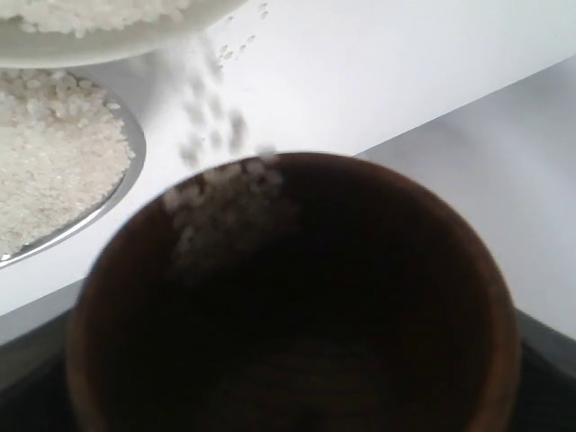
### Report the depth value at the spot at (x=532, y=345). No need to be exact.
7 cm

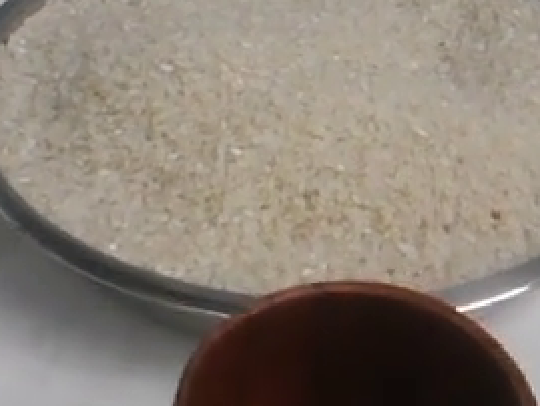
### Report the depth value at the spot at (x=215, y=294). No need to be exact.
26 cm

